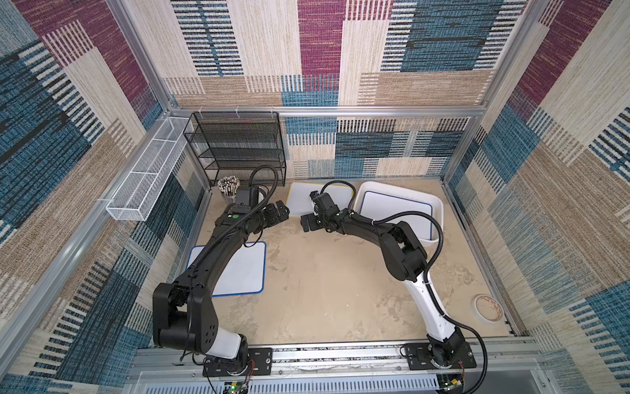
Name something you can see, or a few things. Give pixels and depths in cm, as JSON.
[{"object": "black mesh shelf rack", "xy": [246, 145], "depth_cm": 110.8}, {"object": "white wire basket", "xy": [135, 199], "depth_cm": 71.4}]
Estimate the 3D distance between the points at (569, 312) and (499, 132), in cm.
59.6
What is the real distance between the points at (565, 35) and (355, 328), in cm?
101.3
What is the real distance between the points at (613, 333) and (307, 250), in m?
0.85
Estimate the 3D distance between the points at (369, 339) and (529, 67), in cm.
98.8
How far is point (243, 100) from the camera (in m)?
0.94
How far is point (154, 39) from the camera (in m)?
0.78
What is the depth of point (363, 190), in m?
1.12
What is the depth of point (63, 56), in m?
0.56
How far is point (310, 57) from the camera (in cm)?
82.8
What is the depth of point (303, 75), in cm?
87.4
